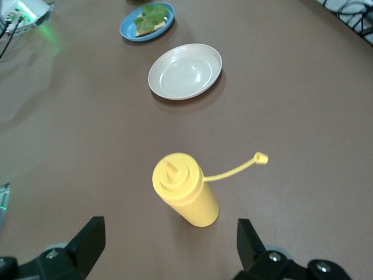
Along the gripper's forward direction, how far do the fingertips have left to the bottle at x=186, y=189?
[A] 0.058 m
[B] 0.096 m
B
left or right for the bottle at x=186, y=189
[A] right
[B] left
A
